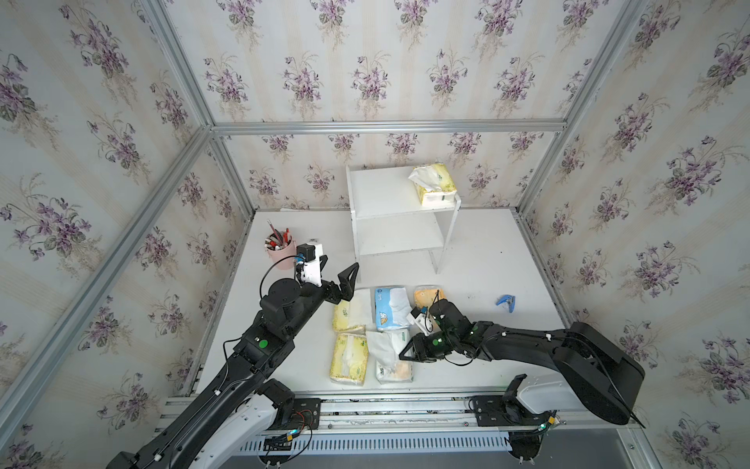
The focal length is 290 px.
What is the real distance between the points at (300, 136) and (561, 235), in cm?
100.6
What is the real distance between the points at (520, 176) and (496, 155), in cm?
15.4
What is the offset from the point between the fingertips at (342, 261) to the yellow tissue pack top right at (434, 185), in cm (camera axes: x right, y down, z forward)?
23.8, -20.0, 7.5
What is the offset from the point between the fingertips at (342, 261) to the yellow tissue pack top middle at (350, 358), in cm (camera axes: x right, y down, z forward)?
0.9, 27.8, 9.6
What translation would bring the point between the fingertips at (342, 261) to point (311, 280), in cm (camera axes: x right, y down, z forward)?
-5.6, 3.2, -8.4
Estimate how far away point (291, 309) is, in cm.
51.0
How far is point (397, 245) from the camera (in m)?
0.899
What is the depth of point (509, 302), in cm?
94.3
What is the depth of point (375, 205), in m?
0.767
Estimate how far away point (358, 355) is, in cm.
79.8
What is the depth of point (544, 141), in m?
1.028
